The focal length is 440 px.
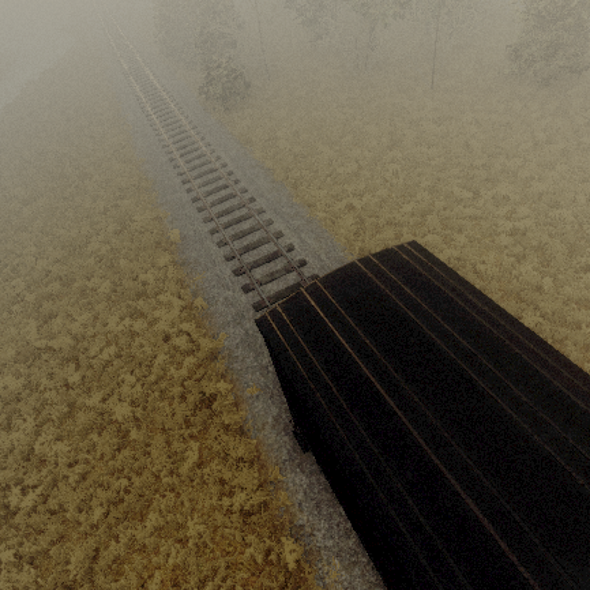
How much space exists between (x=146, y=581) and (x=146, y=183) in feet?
56.8

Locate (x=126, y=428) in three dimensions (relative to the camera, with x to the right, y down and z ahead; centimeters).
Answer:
(-511, 396, 1310)

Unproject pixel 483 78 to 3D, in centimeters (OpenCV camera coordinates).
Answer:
(999, -1170, 2348)

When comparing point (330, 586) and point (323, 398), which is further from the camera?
point (330, 586)

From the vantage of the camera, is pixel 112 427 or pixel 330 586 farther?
pixel 112 427

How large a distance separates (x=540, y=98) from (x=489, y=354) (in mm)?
19462

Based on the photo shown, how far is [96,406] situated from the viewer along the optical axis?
13614 millimetres

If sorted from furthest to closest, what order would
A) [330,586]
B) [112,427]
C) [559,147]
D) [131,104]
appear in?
[131,104], [559,147], [112,427], [330,586]

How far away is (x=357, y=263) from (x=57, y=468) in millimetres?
10468

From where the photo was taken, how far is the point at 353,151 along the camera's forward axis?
2042cm

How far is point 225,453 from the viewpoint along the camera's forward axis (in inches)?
484

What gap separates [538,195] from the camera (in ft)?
56.0

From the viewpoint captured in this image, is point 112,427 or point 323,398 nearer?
point 323,398

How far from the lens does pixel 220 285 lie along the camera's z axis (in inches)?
627

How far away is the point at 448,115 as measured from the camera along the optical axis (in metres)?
22.2

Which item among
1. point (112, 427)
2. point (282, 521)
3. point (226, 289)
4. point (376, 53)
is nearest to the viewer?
point (282, 521)

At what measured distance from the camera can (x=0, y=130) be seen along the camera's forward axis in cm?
3290

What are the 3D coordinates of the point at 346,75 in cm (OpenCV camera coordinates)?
(333, -1433, 2753)

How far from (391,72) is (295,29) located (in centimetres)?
1511

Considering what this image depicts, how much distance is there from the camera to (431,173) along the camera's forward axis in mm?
18046

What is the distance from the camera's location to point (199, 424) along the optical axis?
12.7m
